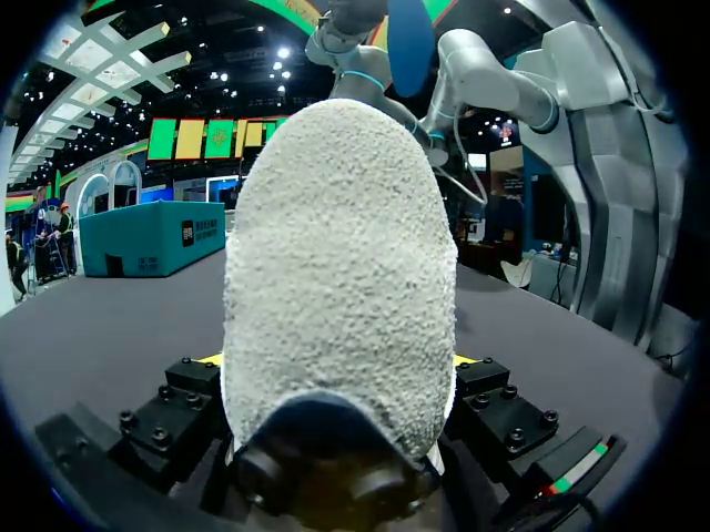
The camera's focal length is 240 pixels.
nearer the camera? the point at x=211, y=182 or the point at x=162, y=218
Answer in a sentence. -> When the point at x=211, y=182 and the point at x=162, y=218 are compared by distance to the camera, the closer is the point at x=162, y=218.
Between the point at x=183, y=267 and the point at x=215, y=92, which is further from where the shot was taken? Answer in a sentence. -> Between the point at x=183, y=267 and the point at x=215, y=92, the one that lies farther from the camera is the point at x=215, y=92.
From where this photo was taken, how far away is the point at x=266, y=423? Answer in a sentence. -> From where the picture was taken, the point at x=266, y=423 is about 0.046 m away.
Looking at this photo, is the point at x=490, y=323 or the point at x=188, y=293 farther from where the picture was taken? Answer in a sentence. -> Checking the point at x=490, y=323 against the point at x=188, y=293, the farther from the camera turns out to be the point at x=188, y=293.
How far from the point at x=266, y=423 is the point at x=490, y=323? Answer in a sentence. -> The estimated distance from the point at x=266, y=423 to the point at x=490, y=323 is 0.242 m.
